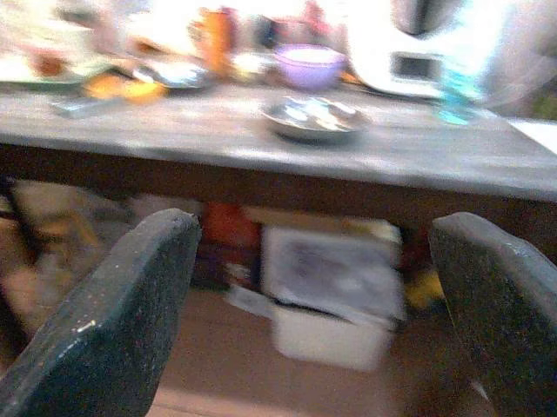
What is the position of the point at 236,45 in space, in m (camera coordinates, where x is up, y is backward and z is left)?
(0.457, -1.024, 0.122)

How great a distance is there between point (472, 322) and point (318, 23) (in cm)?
98.5

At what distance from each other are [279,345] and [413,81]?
75.6 centimetres

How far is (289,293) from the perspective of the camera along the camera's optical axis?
873 mm

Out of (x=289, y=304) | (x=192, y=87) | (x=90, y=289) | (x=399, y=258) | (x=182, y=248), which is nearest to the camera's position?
(x=90, y=289)

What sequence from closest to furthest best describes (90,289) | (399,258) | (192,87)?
(90,289), (192,87), (399,258)

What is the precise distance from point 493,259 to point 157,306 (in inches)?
2.74

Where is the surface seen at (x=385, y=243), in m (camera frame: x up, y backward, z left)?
(-0.118, -1.029, -0.311)

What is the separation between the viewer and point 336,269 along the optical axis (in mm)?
938

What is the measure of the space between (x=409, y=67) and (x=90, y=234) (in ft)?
3.065

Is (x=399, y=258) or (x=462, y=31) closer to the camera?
(x=462, y=31)

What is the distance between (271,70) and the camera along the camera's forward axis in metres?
0.813

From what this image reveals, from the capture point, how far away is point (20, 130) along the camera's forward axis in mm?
506

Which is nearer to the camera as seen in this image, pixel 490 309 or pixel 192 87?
pixel 490 309

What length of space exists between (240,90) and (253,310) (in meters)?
0.713

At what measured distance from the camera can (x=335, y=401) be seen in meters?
0.904

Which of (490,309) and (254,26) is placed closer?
(490,309)

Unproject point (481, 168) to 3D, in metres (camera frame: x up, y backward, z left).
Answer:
(0.046, -0.460, -0.265)

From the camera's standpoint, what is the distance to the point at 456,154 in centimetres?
49.8

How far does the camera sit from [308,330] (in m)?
0.917

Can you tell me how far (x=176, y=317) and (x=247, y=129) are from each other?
0.483 metres

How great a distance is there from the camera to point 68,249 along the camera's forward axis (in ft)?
3.542

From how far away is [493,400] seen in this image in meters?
0.072
